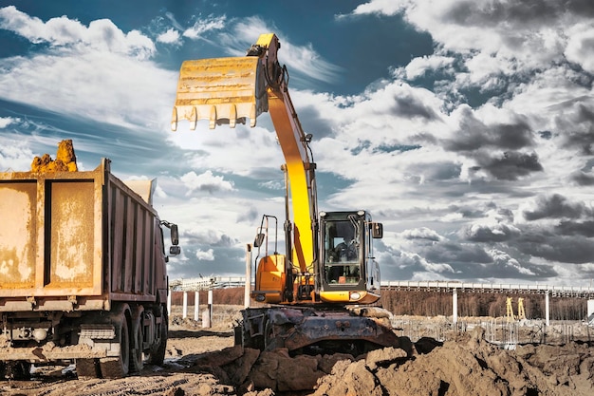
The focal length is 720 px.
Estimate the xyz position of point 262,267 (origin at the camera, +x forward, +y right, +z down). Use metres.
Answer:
(15.61, -0.76, 1.51)

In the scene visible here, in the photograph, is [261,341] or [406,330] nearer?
[261,341]

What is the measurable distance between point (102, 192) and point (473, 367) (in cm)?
632

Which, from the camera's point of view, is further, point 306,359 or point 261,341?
point 261,341

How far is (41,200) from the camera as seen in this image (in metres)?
10.9

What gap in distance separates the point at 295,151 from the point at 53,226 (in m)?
6.03

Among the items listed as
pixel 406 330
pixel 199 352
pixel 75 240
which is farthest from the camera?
pixel 406 330

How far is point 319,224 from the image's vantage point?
1529 cm

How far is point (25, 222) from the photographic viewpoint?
1098 centimetres

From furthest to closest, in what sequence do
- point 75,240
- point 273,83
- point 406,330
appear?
point 406,330, point 273,83, point 75,240

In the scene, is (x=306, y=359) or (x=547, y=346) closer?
(x=306, y=359)

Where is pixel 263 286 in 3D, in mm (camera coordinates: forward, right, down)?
(15484, -729, 1909)

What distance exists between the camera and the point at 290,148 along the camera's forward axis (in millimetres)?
15477

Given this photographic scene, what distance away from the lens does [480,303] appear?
258ft

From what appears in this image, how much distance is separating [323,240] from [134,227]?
161 inches

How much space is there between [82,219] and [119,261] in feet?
3.53

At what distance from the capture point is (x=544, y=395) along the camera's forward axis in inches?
441

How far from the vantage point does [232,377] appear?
1261 centimetres

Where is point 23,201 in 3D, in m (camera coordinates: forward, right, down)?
(11.02, -4.21, 0.06)

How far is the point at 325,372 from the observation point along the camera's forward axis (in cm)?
1235

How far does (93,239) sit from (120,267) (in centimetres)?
105

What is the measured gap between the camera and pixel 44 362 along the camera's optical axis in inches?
453

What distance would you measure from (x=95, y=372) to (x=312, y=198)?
6552 mm
